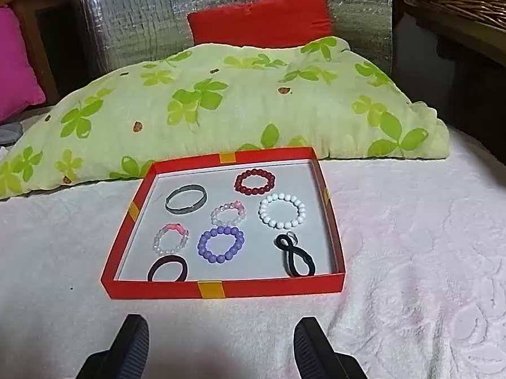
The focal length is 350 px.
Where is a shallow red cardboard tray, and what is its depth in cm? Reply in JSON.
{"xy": [319, 283], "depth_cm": 33.9}
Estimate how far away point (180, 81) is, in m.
0.610
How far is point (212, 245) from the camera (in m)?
0.428
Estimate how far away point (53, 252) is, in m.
0.478
